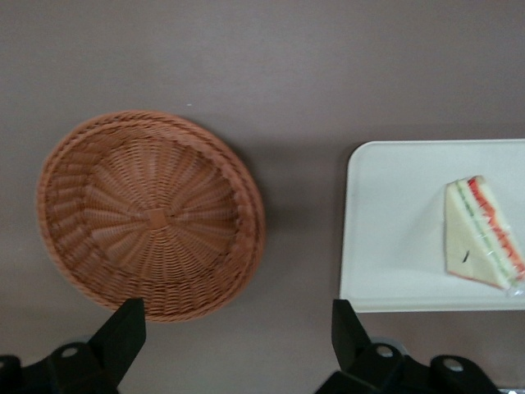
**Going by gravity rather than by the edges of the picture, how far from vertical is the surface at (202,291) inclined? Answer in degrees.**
37

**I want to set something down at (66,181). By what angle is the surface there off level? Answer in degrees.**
58

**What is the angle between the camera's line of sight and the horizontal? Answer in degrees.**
73

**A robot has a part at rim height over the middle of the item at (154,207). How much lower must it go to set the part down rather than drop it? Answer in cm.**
4.5

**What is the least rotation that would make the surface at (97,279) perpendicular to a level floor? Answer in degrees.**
31

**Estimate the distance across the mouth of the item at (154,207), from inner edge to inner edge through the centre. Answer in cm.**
27.2

